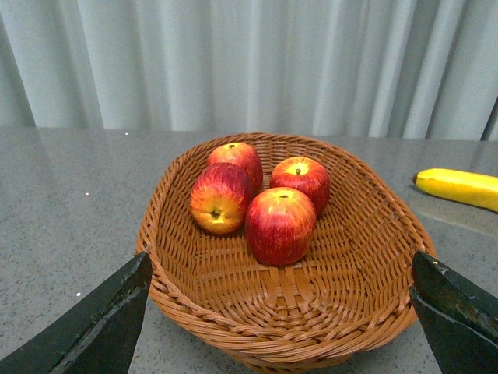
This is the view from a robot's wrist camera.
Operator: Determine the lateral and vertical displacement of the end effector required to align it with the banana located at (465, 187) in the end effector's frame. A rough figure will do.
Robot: 11 inches to the right and 5 inches down
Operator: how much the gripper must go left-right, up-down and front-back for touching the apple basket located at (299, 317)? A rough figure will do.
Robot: 1 inch to the right, 6 inches down and 3 inches forward
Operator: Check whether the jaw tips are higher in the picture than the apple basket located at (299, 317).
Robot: yes
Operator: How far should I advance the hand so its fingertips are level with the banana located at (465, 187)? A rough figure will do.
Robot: 11 inches
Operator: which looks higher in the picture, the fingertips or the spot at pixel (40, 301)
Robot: the fingertips
